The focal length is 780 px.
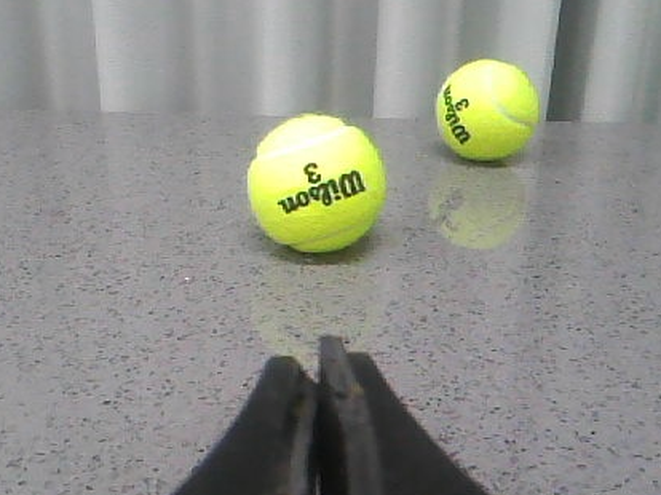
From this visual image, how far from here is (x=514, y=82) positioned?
52.3 centimetres

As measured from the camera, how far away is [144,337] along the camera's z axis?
1.068 ft

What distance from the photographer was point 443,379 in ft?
0.977

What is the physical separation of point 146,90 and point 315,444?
1.990 feet

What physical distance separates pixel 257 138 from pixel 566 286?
314 mm

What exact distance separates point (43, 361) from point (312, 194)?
141 mm

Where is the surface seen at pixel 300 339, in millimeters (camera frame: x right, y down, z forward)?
(-12, 38, 325)

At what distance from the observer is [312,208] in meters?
0.373

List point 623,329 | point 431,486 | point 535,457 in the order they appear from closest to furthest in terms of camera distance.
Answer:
point 431,486
point 535,457
point 623,329

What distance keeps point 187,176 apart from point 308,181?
0.584 feet

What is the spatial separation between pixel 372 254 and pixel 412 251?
0.86 inches

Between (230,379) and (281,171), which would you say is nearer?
(230,379)

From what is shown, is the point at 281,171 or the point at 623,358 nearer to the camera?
the point at 623,358

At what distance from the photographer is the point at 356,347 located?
12.57 inches

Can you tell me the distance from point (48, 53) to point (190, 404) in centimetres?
49.9

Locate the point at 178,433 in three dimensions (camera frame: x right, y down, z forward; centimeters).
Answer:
(-5.2, 6.3, 26.6)

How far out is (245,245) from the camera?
416mm

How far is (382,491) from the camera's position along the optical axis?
0.080m

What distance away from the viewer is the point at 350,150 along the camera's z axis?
0.378m

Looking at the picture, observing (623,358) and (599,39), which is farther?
(599,39)

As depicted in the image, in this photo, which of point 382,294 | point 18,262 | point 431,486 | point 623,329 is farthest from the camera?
point 18,262

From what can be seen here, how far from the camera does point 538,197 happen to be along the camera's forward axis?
1.608 feet

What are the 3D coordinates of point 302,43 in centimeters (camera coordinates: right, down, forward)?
(-2.3, -17.0, 65.1)
